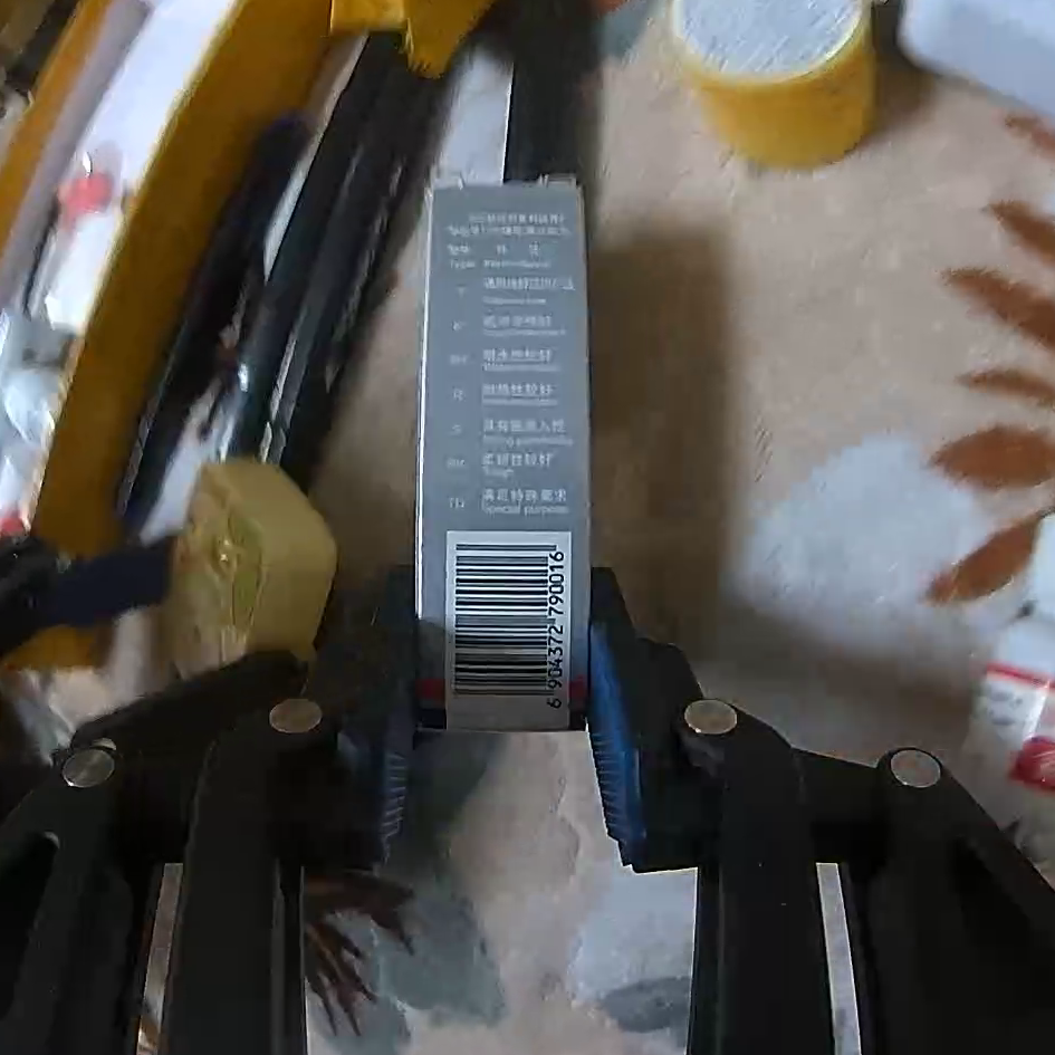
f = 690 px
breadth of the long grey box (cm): 3
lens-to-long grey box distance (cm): 11
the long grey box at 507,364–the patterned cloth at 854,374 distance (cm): 7
